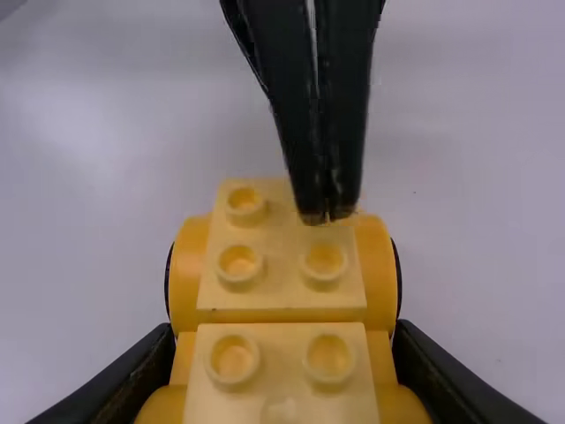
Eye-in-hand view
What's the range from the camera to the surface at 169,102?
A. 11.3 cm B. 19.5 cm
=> B.
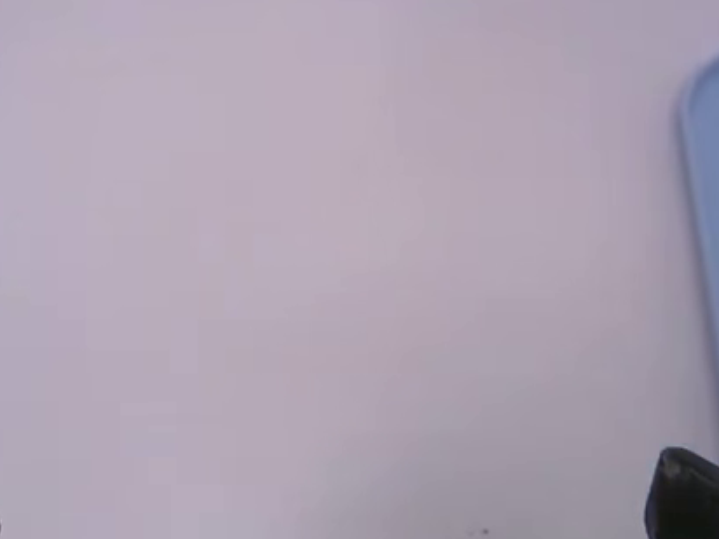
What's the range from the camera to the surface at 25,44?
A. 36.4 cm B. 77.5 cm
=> A.
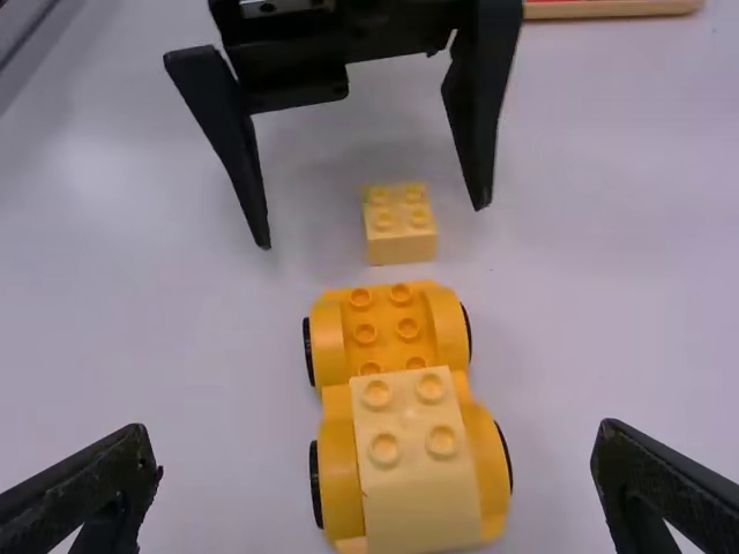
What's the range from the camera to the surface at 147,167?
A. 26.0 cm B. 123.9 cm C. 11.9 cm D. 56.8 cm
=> A.
